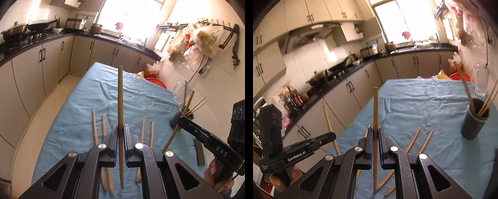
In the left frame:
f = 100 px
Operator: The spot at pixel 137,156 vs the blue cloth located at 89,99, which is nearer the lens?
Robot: spot at pixel 137,156
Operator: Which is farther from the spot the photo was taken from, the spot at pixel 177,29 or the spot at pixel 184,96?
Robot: spot at pixel 177,29
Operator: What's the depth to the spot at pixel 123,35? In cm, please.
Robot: 148.4
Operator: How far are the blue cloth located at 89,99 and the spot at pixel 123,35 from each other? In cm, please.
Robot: 164.4
